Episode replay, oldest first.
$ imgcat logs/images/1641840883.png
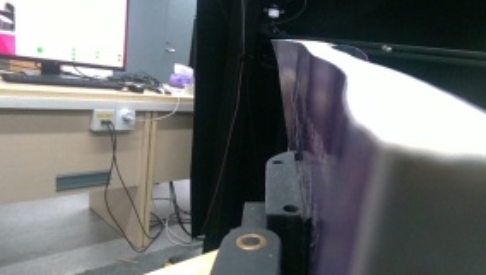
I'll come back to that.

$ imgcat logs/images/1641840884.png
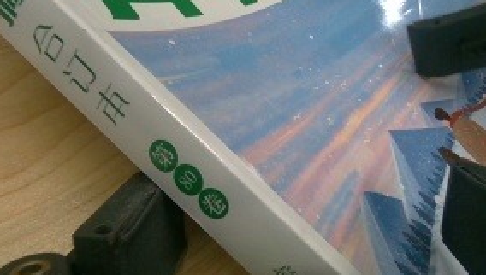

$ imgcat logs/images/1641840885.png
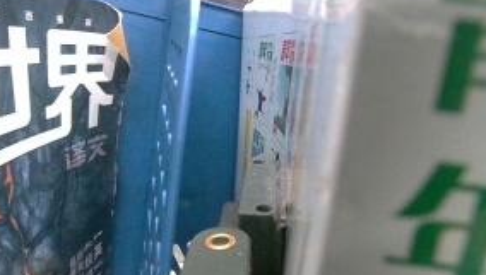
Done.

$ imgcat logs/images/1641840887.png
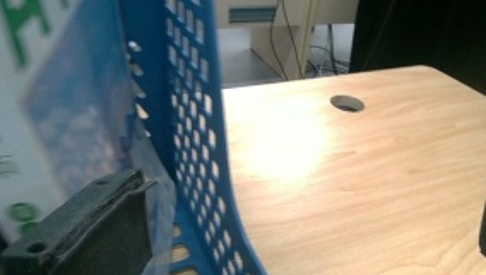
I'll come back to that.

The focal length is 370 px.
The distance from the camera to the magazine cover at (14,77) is 0.09 metres.
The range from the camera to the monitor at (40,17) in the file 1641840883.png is 1.67 metres.
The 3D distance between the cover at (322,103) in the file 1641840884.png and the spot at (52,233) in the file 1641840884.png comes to 0.08 metres.
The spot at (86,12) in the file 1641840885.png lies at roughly 0.15 metres from the camera.
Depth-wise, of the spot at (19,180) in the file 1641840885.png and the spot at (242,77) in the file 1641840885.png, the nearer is the spot at (19,180) in the file 1641840885.png.
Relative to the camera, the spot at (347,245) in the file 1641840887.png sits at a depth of 0.31 metres.
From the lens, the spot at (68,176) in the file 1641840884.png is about 0.11 metres away.
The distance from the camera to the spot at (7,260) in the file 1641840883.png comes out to 1.59 metres.
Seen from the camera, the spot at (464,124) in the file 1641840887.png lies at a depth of 0.49 metres.
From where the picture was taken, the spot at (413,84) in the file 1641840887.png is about 0.60 metres away.
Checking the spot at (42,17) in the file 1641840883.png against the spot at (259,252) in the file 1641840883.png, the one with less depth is the spot at (259,252) in the file 1641840883.png.
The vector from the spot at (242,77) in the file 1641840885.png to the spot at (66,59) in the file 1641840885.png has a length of 0.08 metres.
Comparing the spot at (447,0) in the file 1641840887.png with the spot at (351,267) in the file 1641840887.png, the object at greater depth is the spot at (447,0) in the file 1641840887.png.
